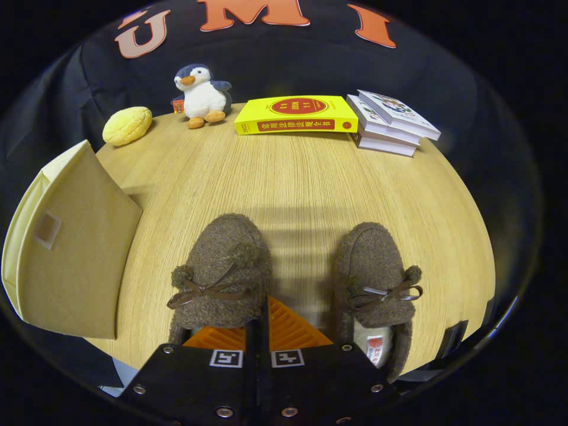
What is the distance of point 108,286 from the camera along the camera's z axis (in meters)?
0.158

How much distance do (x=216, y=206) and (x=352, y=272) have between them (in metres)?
0.215

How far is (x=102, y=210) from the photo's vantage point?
0.542 ft

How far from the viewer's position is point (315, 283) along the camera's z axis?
0.693 ft

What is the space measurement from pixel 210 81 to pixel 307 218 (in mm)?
473

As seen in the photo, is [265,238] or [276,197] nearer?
[265,238]

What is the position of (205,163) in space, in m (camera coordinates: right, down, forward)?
(-0.149, -0.113, 0.341)

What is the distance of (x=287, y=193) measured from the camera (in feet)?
0.970

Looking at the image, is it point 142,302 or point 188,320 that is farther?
point 142,302

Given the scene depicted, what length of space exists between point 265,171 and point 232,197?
80 mm

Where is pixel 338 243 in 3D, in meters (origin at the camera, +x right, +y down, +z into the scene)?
(0.072, 0.045, 0.245)

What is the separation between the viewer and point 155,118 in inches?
20.52

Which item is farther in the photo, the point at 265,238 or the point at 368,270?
the point at 265,238

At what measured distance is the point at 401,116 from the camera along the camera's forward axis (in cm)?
31.9

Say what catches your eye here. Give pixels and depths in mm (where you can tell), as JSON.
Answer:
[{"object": "storage box", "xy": [70, 249]}, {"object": "wooden table", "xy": [297, 177], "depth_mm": 316}]

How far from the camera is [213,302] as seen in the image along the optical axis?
0.330 feet

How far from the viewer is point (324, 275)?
0.712 ft

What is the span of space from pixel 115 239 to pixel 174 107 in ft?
1.500
